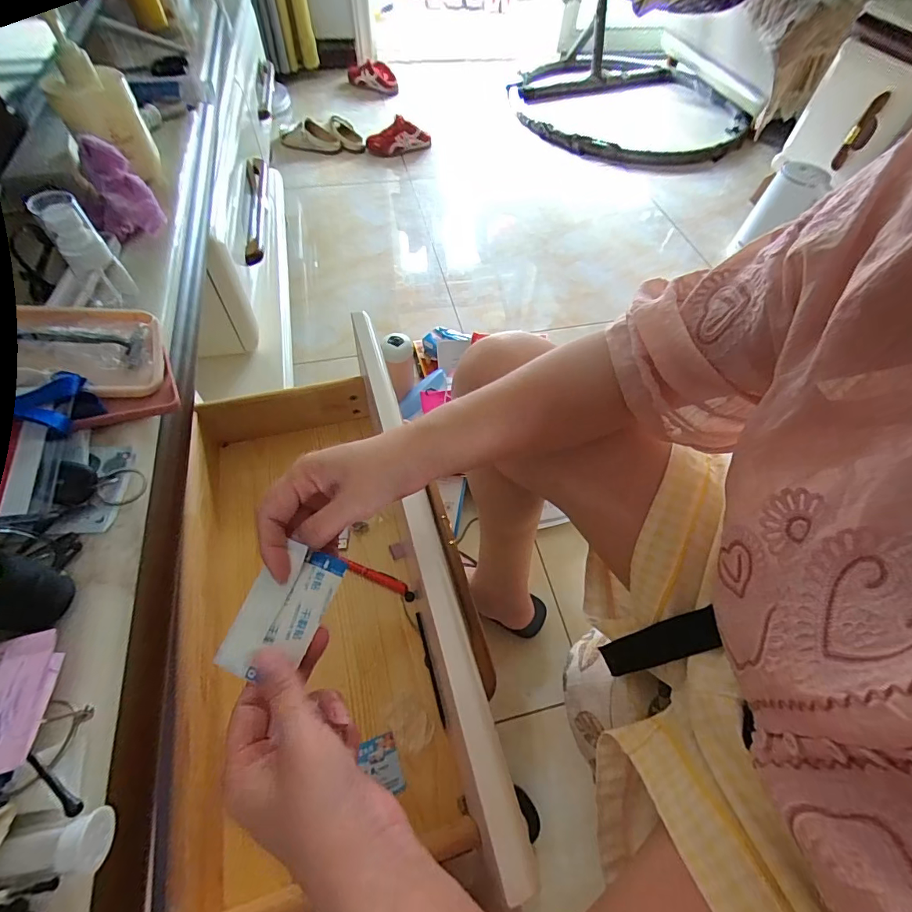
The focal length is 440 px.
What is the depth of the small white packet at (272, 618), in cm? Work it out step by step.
Opposite edges: (314, 552), (246, 680)
True span ~ 9.5 cm
Apparent span = sqrt((314 - 246)**2 + (680 - 552)**2) = 145 px
Distance = focal length * true span / apparent span = 440 * 9.5 / 145 = 28.8 cm
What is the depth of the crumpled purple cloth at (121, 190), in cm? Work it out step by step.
Opposite edges: (85, 135), (136, 237)
True span ~ 11.1 cm
Apparent span = sqrt((136 - 85)**2 + (237 - 135)**2) = 114 px
Distance = focal length * true span / apparent span = 440 * 11.1 / 114 = 42.8 cm
